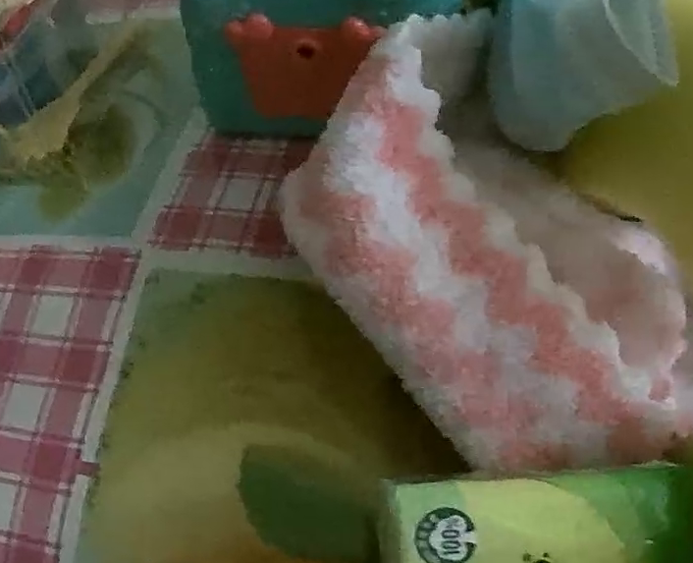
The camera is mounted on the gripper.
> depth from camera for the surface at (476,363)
10.9 cm.
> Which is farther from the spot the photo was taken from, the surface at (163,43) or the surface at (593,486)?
The surface at (163,43).
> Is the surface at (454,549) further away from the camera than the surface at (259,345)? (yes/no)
No.
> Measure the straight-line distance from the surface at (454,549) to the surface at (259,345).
7.5 cm.
